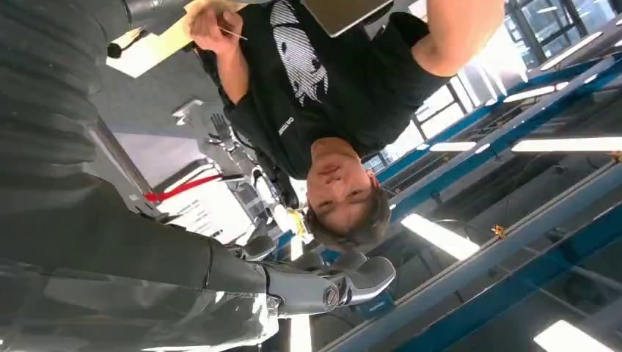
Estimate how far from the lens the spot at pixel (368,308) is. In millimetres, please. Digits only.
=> 2344
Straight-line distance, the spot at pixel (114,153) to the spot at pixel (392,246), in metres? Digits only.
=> 2.434
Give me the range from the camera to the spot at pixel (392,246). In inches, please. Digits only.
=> 120.9
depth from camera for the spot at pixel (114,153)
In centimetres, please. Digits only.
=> 165.9
